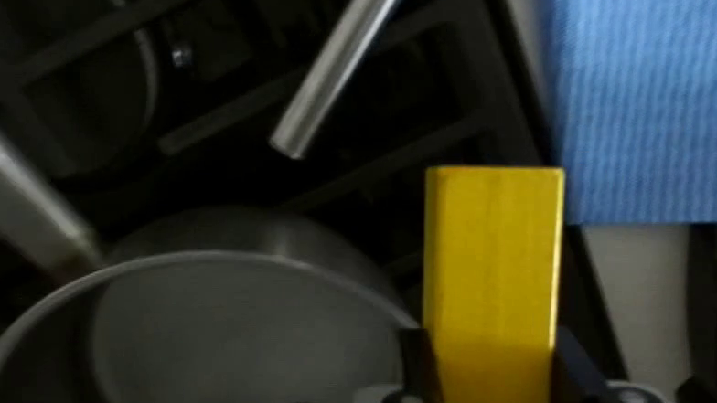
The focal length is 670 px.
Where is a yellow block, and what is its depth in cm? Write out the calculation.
Location: (494, 206)
Edge pixels: (431, 337), (554, 343)
Apparent size = sqrt((554 - 431)^2 + (343 - 337)^2) = 123 px
Real size ≈ 2.8 cm
Distance from the camera = focal length * real size / apparent size = 670 * 2.8 / 123 = 15.3 cm
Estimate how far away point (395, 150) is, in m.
0.309
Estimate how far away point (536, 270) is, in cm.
14.9
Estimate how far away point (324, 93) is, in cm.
27.2
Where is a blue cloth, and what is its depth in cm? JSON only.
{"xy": [693, 46], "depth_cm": 32.2}
